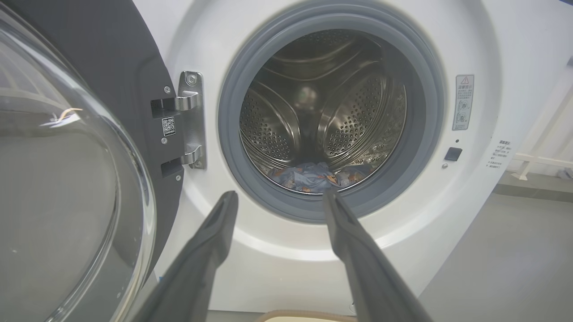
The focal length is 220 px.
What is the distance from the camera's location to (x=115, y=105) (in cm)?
17.7

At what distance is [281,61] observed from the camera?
1.824ft

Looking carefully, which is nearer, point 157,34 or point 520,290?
point 157,34

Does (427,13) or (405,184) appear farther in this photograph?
(405,184)

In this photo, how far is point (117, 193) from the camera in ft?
0.644

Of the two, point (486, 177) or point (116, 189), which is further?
point (486, 177)

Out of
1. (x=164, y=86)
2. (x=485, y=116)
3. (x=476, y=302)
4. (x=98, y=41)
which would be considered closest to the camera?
(x=98, y=41)

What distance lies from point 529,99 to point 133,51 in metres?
0.472

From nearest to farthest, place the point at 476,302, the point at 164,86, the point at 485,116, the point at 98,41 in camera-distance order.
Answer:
the point at 98,41 < the point at 164,86 < the point at 485,116 < the point at 476,302

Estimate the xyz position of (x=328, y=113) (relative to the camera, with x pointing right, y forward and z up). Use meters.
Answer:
(0.120, 0.624, 0.120)

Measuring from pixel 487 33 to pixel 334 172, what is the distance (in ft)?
1.176

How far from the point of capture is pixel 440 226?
0.374 metres

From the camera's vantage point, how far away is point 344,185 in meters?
0.448

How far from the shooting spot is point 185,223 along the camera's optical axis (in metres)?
0.351

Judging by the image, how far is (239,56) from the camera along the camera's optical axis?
0.261 m

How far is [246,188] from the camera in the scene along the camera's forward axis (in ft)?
1.123

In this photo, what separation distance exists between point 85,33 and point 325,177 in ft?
1.420

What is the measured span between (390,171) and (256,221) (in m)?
0.246

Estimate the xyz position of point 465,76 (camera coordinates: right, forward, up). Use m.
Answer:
(0.237, 0.280, 0.105)

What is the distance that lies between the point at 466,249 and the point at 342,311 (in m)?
0.607

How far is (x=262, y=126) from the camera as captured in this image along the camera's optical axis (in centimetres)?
62.5

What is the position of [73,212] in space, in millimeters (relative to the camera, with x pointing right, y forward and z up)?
(-159, 156, -42)

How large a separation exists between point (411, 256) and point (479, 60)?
341mm
